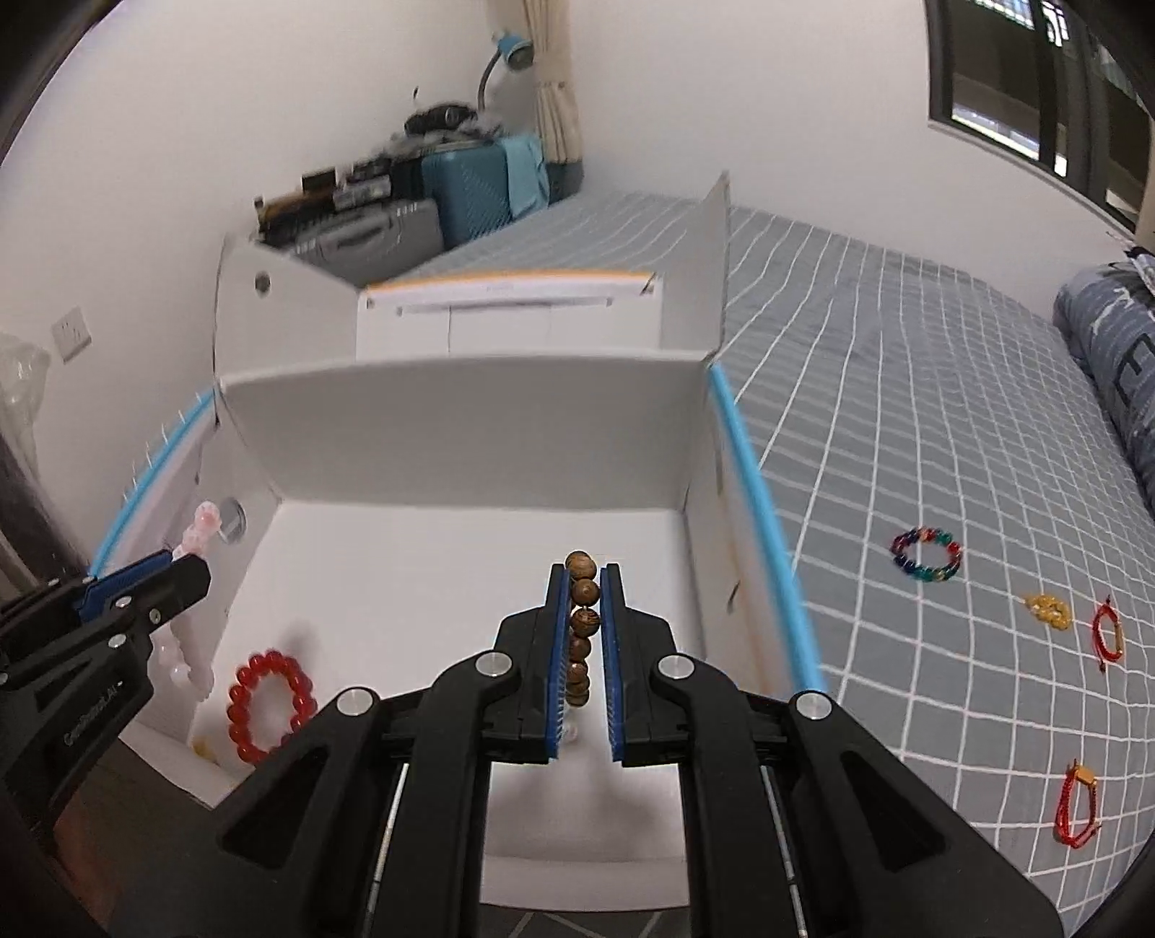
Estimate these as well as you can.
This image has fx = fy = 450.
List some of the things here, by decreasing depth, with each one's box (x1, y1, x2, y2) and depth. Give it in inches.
gray suitcase: [287, 200, 444, 287], 29.2 in
white cardboard box: [112, 178, 820, 910], 11.1 in
multicolored bead bracelet: [891, 527, 962, 582], 10.7 in
red string bracelet: [226, 649, 317, 764], 7.5 in

